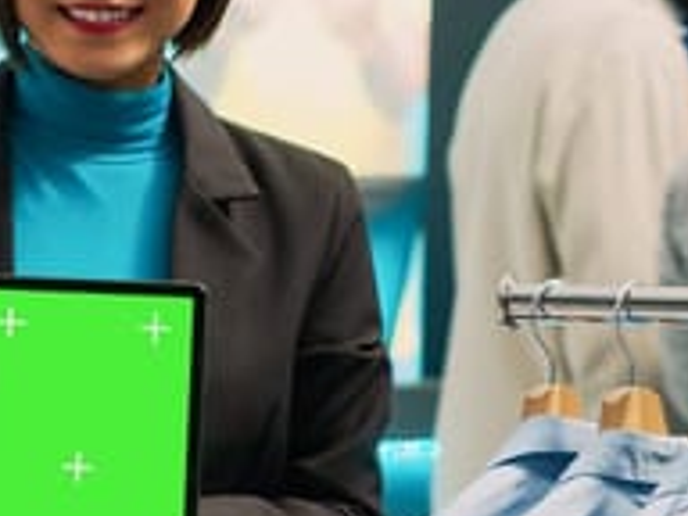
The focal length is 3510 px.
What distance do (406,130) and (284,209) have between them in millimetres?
9145

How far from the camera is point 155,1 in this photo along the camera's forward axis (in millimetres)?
2189

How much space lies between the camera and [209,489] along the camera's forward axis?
2.23 meters

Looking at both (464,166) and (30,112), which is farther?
(464,166)

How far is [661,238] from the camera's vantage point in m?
3.70

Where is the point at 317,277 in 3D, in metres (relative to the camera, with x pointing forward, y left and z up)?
(2.27, 0.02, -0.01)

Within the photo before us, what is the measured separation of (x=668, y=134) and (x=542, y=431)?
4.78 ft

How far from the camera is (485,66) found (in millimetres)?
3962

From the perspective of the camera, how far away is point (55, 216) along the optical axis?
225 cm

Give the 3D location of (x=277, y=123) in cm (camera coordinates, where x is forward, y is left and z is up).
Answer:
(1138, 21, 44)

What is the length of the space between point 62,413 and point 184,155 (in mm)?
296

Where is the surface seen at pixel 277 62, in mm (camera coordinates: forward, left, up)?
(11356, 214, 631)

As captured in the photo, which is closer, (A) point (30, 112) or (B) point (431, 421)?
(A) point (30, 112)

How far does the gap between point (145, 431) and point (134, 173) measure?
0.28 metres

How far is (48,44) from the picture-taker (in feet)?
7.21

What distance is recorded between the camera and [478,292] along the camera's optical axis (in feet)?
12.9

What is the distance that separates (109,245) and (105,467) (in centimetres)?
27

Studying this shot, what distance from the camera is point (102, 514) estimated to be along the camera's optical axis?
6.58ft

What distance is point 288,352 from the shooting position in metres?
2.24

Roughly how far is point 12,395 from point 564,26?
194cm
